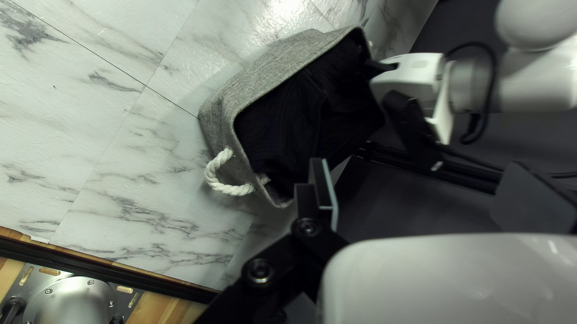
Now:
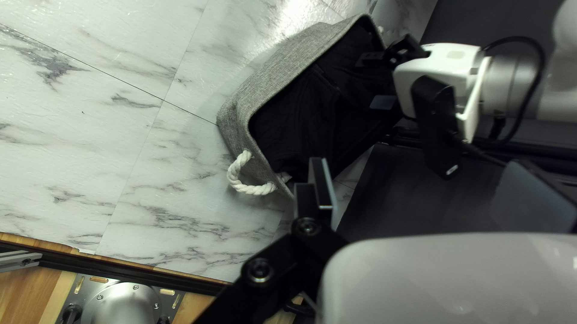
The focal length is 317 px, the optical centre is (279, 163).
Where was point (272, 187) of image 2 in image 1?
[250, 188]
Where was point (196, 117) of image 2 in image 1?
[178, 107]
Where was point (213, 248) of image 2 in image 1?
[180, 247]
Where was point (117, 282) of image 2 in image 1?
[70, 275]
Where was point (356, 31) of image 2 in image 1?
[346, 43]
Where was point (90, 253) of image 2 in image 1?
[43, 241]
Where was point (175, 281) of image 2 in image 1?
[135, 279]
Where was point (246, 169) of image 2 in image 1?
[224, 168]
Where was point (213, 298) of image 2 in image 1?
[173, 299]
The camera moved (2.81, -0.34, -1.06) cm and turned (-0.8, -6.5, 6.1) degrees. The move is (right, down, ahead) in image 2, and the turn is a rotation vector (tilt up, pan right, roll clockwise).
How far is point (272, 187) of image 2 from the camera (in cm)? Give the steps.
Match in image 1: (250, 188)
Lens distortion: small
Without the rotation = (250, 188) rotated by (0.8, 6.5, -6.1) degrees = (289, 184)
Disparity in x = 289 − 272 = 17 px
Pixels from centre = 289 − 279 = 10 px
Depth = (focal length × move right − pixels from centre × move ahead) ÷ disparity = (317 × 2.81 − 10 × (-1.06)) ÷ 17 = (890.77 − (-10.6)) ÷ 17 = 901.37 ÷ 17 = 53.0 cm
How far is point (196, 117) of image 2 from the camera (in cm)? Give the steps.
Match in image 1: (178, 107)
Lens distortion: small
Without the rotation = (178, 107) rotated by (0.8, 6.5, -6.1) degrees = (211, 113)
Disparity in x = 211 − 196 = 15 px
Pixels from centre = 211 − 279 = -68 px
Depth = (focal length × move right − pixels from centre × move ahead) ÷ disparity = (317 × 2.81 − (-68) × (-1.06)) ÷ 15 = (890.77 − 72.08) ÷ 15 = 818.69 ÷ 15 = 54.6 cm
